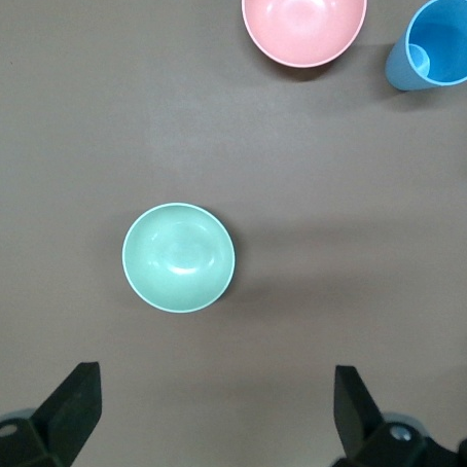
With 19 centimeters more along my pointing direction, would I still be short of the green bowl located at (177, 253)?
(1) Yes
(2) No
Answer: 1
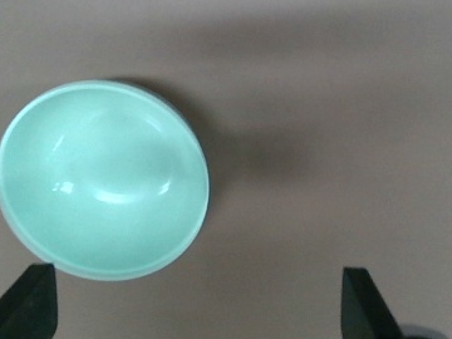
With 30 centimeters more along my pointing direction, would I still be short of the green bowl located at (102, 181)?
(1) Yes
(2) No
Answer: 2
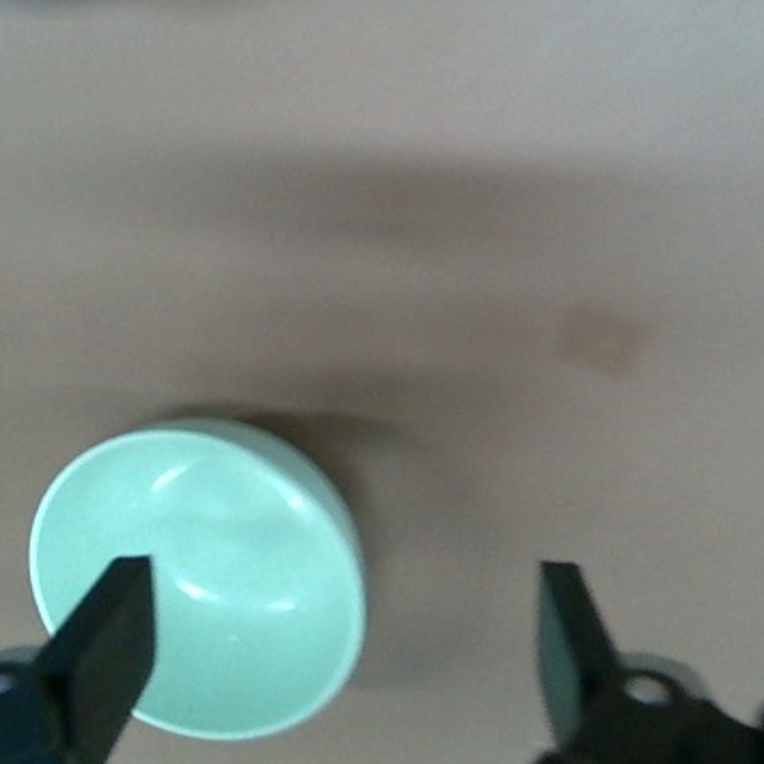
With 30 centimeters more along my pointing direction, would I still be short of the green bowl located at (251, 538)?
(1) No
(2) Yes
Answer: 1
